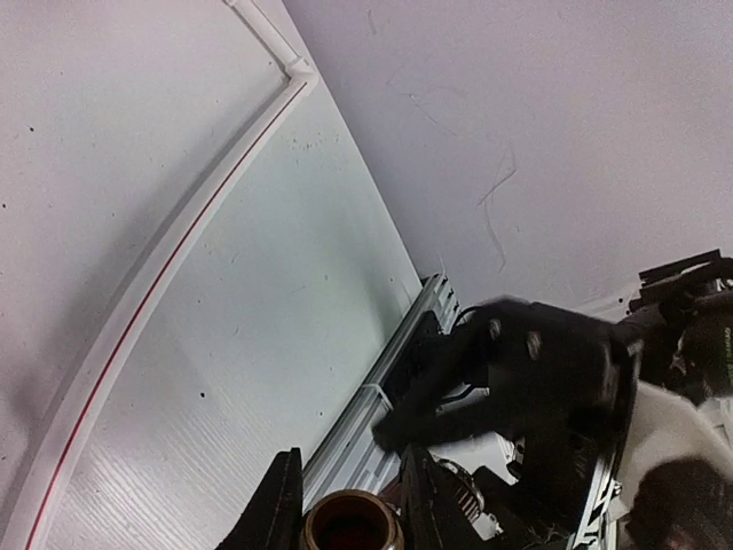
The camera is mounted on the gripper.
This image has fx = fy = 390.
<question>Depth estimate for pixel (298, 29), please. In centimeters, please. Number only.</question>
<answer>59.6</answer>
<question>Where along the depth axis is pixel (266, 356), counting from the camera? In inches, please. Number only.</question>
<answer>13.9</answer>
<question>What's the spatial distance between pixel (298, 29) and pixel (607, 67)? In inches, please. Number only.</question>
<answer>20.2</answer>
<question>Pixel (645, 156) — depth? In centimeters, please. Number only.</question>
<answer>46.0</answer>
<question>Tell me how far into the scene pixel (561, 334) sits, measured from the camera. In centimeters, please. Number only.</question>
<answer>12.3</answer>
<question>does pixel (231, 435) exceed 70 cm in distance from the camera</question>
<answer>no</answer>
